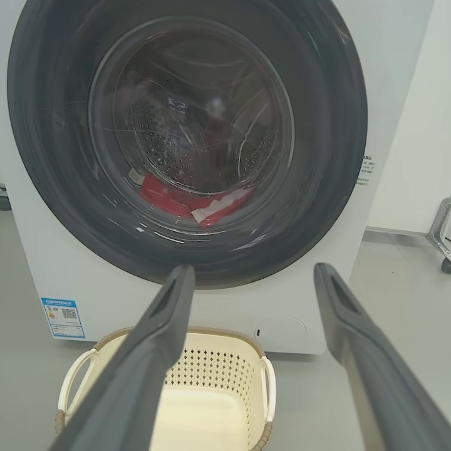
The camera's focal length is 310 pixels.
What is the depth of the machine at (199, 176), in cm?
42.3
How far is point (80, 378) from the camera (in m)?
0.411
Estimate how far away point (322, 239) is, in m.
0.462
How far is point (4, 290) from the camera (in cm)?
65.8
